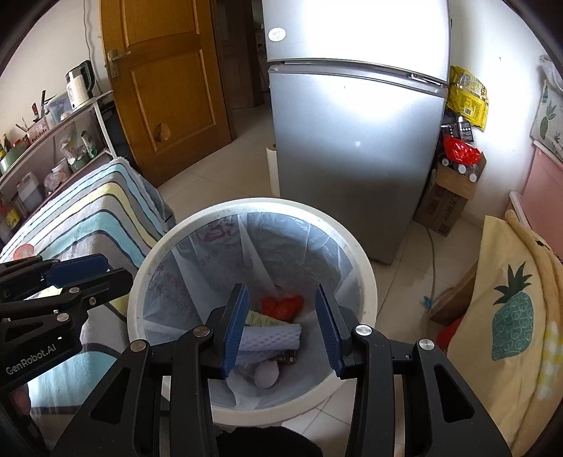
(1) From this vantage point, how far off is pixel (171, 320) in centimetres?
Solution: I'd say 22.4 centimetres.
(2) Tell me the distance from the viewpoint to pixel (307, 193). [centimetres]
Solution: Close to 72.3 centimetres.
(3) What's the distance from my viewpoint to pixel (180, 107) in centimetres?
Solution: I'd estimate 112.2 centimetres.
(4) Estimate the camera's range to pixel (248, 377). [centimetres]
Solution: Looks like 26.1 centimetres.
